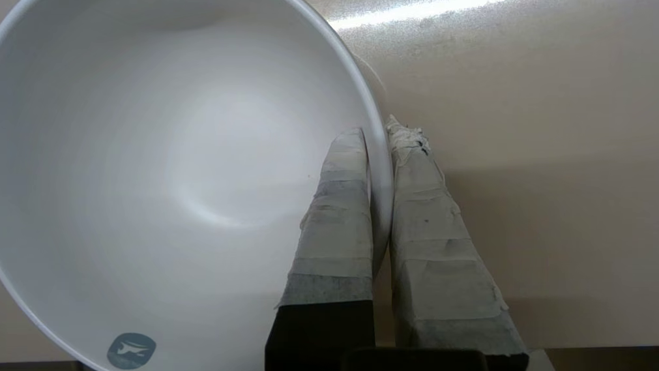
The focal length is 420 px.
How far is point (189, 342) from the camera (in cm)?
14.2
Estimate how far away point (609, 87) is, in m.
0.138
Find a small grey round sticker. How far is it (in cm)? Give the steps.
Position in the image: (133, 347)
Edges: (113, 342), (149, 360)
Size in the image = √((149 − 113)² + (360 − 342)²) = 40 px
Actual size ≈ 1.3 cm
Depth = focal length × actual size / size in the image = 420 × 1.3 / 40 = 13.7 cm
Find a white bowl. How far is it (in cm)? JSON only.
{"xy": [167, 92], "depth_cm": 15.5}
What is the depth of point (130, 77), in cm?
14.6
